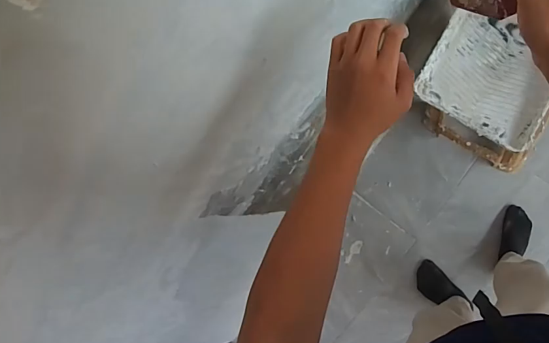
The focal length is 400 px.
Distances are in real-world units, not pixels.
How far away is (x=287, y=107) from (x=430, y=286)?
82.0 centimetres

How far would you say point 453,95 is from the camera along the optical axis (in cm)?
78.8

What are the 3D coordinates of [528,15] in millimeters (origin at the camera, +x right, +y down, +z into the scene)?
(212, -131, 272)

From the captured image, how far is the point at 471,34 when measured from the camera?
2.570 ft

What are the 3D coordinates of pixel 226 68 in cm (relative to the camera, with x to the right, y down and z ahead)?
(-7.0, -14.0, 54.9)

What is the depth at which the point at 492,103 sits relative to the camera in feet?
2.48

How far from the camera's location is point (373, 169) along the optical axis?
1.35 meters

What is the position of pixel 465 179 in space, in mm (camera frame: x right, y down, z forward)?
(615, 36, 1200)

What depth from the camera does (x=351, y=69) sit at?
1.282 ft

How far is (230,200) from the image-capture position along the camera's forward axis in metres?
0.83

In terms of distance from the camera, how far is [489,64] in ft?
2.51

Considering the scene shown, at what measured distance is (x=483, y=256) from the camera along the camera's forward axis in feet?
3.75

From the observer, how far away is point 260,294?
0.34 metres
